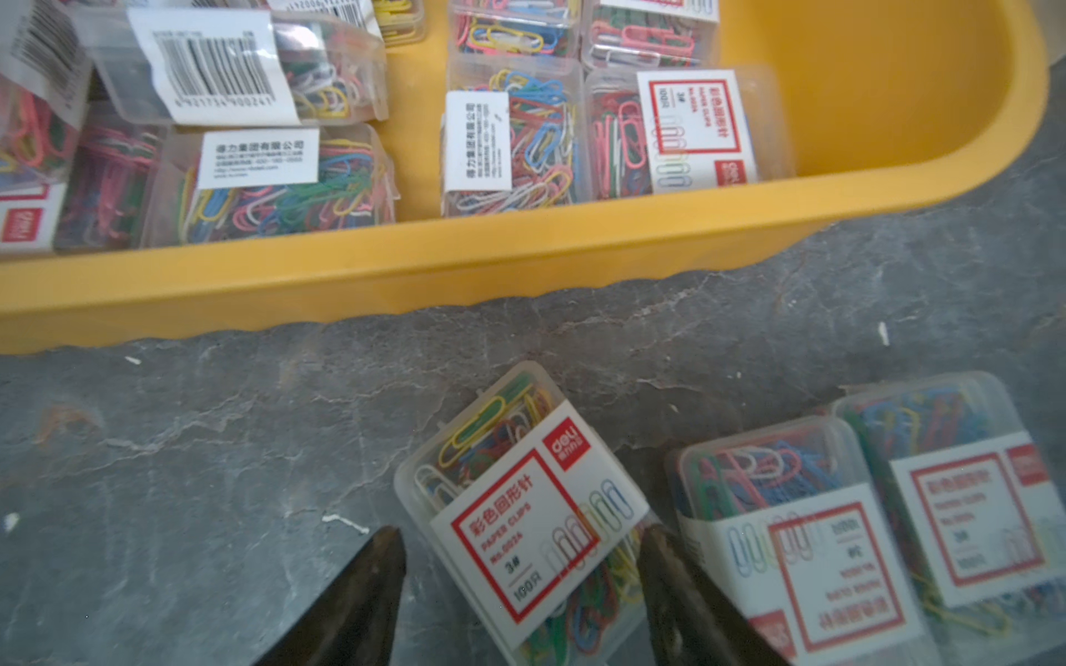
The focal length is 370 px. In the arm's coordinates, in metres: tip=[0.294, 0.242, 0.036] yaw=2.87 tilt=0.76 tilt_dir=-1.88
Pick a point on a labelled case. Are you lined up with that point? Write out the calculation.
Labelled case: at (930, 414)
Spot straight below the gripper: (524, 543)
Gap right in the picture ≈ 0.122 m
Gap up in the picture ≈ 0.033 m
Picture right, in the arm's axes = (cos(yaw), sin(yaw)) = (cos(2.87), sin(2.87)) = (-0.963, 0.268)
Picture up, in the arm's axes = (-sin(yaw), cos(yaw)) = (-0.268, -0.963)
Move = gap right × picture right + gap up × picture up = 0.122 × (-0.963, 0.268) + 0.033 × (-0.268, -0.963) = (-0.126, 0.001) m
Goal = tip + move = (0.294, 0.242) + (-0.126, 0.001) = (0.168, 0.243) m
Distance to move = √((-0.126)² + 0.001²) = 0.126 m
Lined up (within 0.02 m)? 0.126 ≥ 0.02, so no
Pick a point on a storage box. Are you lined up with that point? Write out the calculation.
Storage box: at (897, 140)
Spot straight below the gripper: (524, 543)
Gap right in the picture ≈ 0.103 m
Gap up in the picture ≈ 0.100 m
Picture right, in the arm's axes = (cos(yaw), sin(yaw)) = (cos(2.87), sin(2.87)) = (-0.963, 0.268)
Picture up, in the arm's axes = (-sin(yaw), cos(yaw)) = (-0.268, -0.963)
Move = gap right × picture right + gap up × picture up = 0.103 × (-0.963, 0.268) + 0.100 × (-0.268, -0.963) = (-0.126, -0.069) m
Goal = tip + move = (0.294, 0.242) + (-0.126, -0.069) = (0.168, 0.173) m
Distance to move = √((-0.126)² + (-0.069)²) = 0.144 m
Lined up (within 0.02 m)? 0.144 ≥ 0.02, so no
